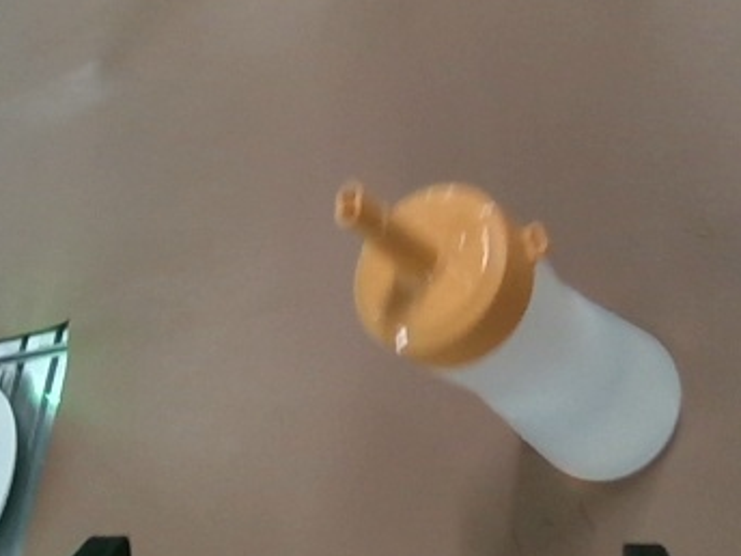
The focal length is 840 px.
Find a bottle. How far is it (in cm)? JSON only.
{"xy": [459, 294], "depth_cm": 23.5}
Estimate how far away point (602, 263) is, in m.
0.397
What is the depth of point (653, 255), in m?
0.385
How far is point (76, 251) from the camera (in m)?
0.620
